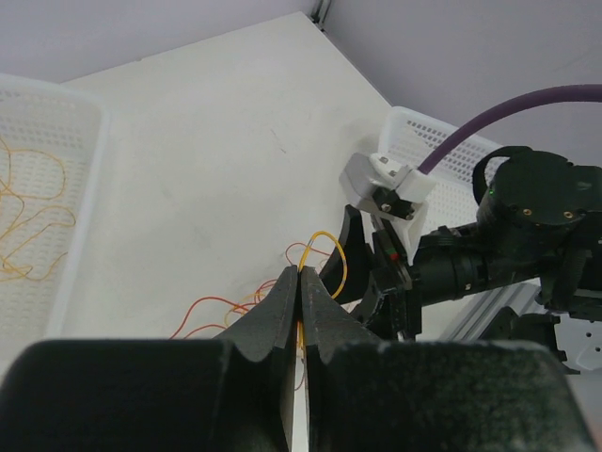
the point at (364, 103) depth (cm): 77.7
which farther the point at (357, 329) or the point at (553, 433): point at (357, 329)
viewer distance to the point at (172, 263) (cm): 53.2
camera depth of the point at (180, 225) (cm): 55.6
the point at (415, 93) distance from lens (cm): 81.8
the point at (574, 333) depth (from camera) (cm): 45.3
